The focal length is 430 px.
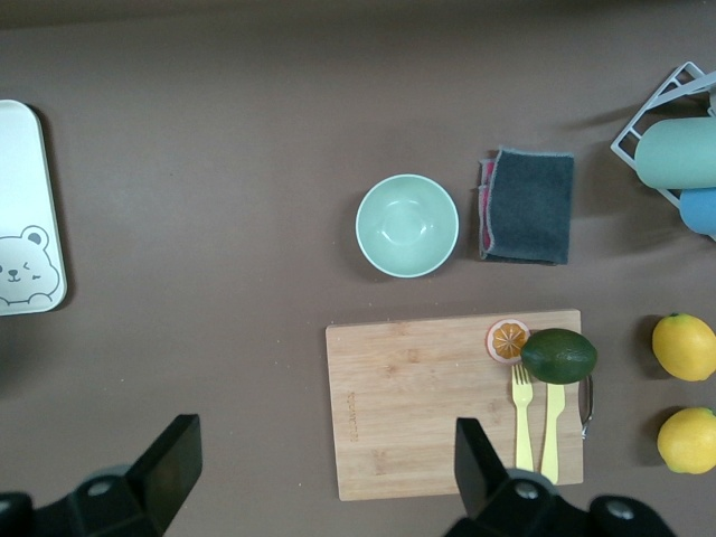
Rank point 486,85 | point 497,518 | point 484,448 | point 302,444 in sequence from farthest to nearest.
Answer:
point 302,444 > point 486,85 > point 484,448 > point 497,518

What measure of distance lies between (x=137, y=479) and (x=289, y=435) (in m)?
0.498

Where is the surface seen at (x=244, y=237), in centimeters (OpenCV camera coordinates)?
(-15.0, -4.2, 55.6)

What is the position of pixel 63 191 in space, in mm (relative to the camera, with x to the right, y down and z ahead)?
(-382, -101, 551)

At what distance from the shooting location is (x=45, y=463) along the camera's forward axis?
58.4cm

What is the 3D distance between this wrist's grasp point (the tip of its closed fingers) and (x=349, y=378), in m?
0.403

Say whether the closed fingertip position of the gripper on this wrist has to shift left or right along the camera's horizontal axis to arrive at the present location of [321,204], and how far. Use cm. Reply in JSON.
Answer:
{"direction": "left", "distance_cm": 3.9}

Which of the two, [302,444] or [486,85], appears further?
[302,444]

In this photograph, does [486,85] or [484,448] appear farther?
[486,85]

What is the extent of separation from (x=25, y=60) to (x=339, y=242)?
1.482 ft

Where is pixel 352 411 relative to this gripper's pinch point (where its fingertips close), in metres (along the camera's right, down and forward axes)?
(0.001, 0.123, 0.399)

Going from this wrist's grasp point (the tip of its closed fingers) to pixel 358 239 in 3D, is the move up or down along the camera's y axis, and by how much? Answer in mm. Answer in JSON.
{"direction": "up", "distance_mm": 95}

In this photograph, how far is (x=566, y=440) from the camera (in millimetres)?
566

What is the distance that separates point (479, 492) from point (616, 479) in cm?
60.8

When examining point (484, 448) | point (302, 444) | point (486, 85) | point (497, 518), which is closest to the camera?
point (497, 518)

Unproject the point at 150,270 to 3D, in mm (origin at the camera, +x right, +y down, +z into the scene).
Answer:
(-274, 0, 560)

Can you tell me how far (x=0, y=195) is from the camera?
0.547 m

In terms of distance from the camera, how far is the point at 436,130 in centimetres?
54.4

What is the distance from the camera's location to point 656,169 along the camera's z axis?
47.7 centimetres

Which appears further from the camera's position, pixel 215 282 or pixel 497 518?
pixel 215 282

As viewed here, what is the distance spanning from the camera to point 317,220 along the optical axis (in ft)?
1.819

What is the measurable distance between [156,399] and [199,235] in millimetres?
230

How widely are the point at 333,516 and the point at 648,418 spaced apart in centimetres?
44.7

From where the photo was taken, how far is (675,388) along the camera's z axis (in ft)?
1.884

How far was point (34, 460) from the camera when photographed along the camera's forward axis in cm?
58.4

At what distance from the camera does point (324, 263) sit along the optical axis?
22.02 inches

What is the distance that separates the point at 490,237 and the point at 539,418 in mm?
249
